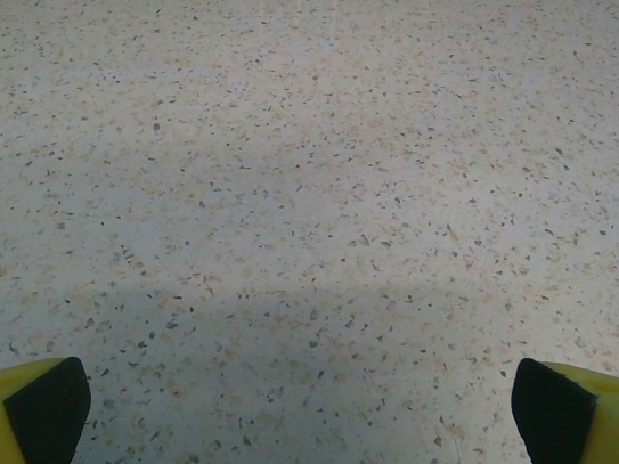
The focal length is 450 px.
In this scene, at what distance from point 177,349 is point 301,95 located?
0.15 m

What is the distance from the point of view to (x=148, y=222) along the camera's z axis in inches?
7.52

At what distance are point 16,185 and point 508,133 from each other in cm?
24.9

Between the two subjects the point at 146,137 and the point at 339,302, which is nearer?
the point at 339,302

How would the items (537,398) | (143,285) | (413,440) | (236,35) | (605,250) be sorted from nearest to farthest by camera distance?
1. (537,398)
2. (413,440)
3. (143,285)
4. (605,250)
5. (236,35)

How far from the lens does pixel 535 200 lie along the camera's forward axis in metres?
0.22

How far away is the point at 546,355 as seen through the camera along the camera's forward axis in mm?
171

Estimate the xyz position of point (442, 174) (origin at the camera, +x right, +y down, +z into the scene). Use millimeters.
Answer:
(66, -28, 221)

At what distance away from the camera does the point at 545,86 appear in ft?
0.89

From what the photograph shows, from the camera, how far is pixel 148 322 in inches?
6.51

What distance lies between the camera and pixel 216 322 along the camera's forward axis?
0.17 m

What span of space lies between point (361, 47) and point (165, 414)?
236mm

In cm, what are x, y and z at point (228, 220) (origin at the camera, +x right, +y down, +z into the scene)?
(-3.6, -0.5, 19.5)

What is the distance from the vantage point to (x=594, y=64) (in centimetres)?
28.8

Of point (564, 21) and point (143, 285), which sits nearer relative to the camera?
point (143, 285)

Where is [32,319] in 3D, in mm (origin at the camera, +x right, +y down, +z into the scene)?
(-104, 33, 162)

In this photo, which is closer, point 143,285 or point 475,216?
point 143,285

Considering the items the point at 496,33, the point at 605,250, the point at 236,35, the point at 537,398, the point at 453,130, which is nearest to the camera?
the point at 537,398

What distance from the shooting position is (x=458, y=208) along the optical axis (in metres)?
0.21

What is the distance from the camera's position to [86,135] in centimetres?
21.8

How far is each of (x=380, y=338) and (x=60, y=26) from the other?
27.0cm

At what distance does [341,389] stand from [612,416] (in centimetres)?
9.9

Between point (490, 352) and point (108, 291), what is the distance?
0.486 ft
